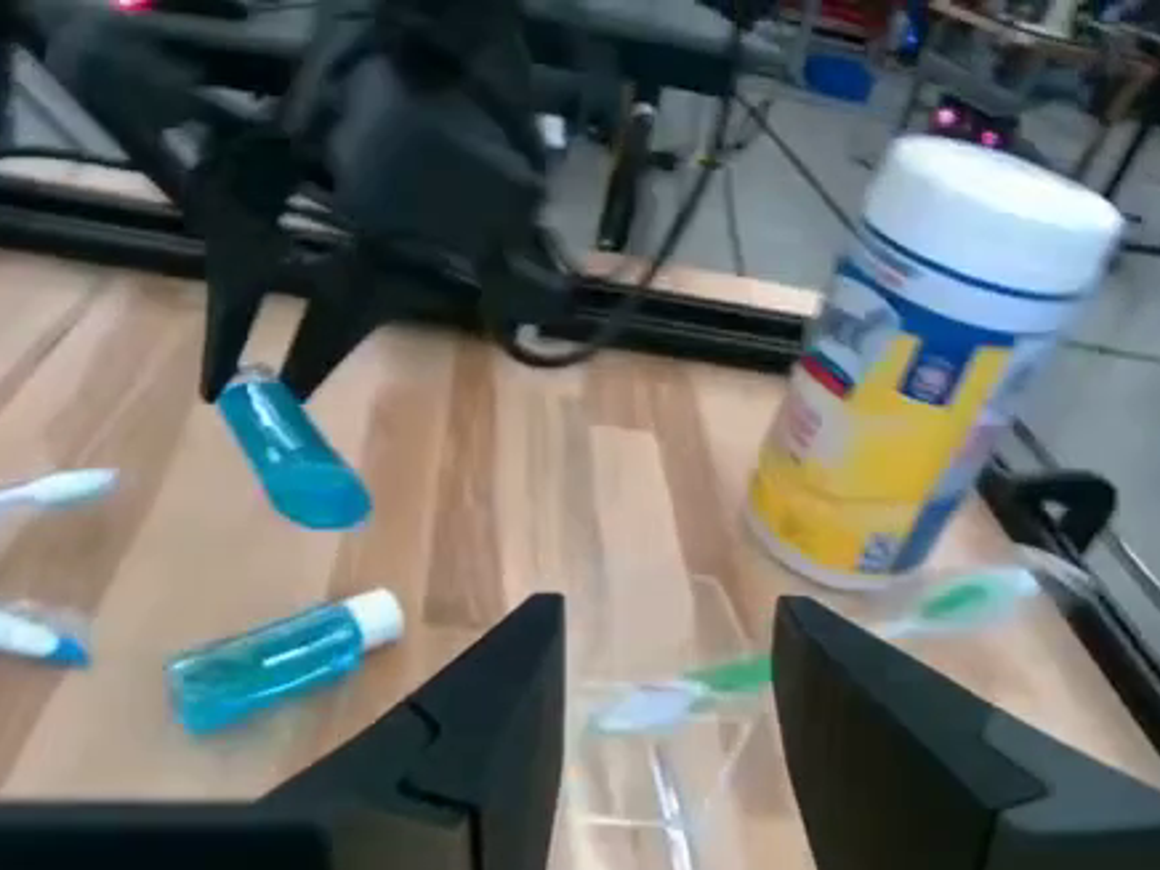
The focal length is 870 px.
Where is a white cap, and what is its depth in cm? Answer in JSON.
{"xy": [969, 203], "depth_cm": 35.5}
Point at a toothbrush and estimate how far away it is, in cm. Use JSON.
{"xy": [75, 488], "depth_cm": 36.7}
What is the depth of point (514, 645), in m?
0.089
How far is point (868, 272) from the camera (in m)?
0.390
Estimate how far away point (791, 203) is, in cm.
404.8
